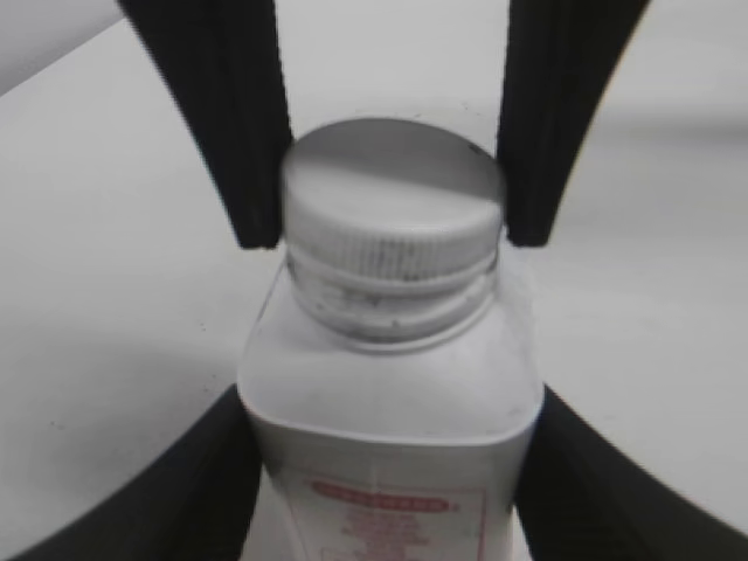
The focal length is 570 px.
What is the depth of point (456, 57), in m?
0.405
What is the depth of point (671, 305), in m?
0.230
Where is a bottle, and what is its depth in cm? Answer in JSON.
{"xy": [390, 388], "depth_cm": 9.0}
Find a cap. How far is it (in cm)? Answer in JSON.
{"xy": [393, 201], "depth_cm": 8.2}
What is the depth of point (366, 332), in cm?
8.9
